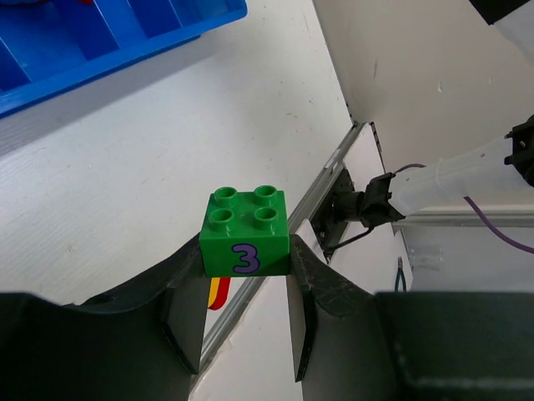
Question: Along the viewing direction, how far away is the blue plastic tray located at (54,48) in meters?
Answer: 0.297 m

